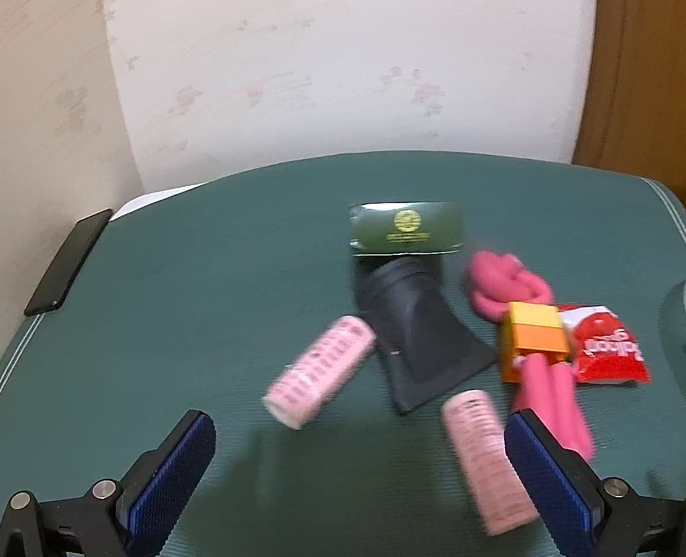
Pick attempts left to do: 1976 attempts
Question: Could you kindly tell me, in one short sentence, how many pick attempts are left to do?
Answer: There are 1976 pick attempts left to do.

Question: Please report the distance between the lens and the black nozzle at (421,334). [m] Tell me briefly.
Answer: It's 0.18 m away.

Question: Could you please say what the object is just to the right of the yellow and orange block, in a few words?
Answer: A red and white packet

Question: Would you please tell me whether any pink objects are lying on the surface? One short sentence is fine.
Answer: Yes, there are pink objects on the surface.

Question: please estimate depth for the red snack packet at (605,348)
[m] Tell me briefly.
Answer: Roughly 0.16 m from the viewpoint.

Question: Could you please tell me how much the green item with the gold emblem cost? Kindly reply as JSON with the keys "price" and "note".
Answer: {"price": null, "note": "Sorry, the price can't be determined from the photo."}

